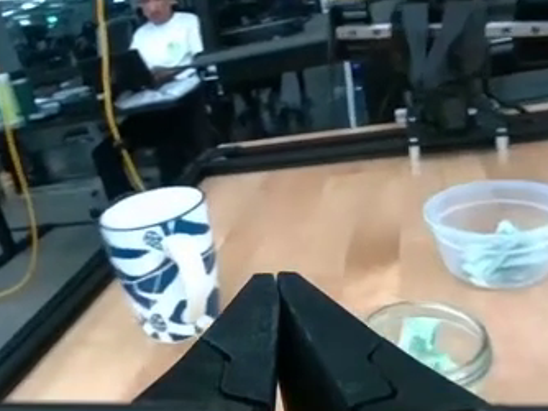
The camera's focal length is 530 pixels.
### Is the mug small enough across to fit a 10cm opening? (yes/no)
Yes.

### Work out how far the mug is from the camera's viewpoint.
About 37.6cm.

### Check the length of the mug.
About 12.4cm.

